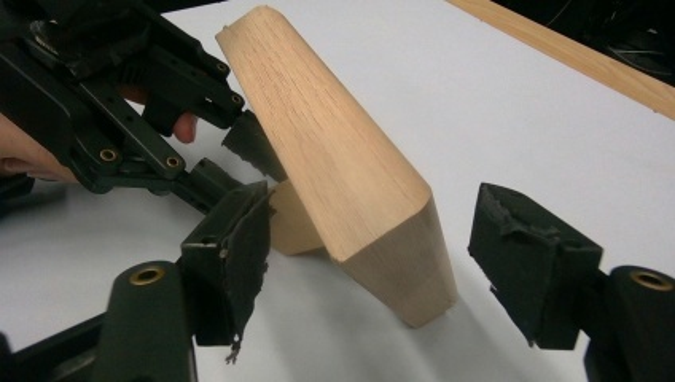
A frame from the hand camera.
In this photo, of the point at <449, 97> and the point at <331, 51>, the more distant one is the point at <331, 51>.
Between the point at <59, 300> and the point at <545, 148>, the one more in the foreground is the point at <59, 300>.
The point at <169, 303> is at a depth of 6 cm.
As the crow flies, the point at <449, 97> to the point at <169, 303> is 30 cm.
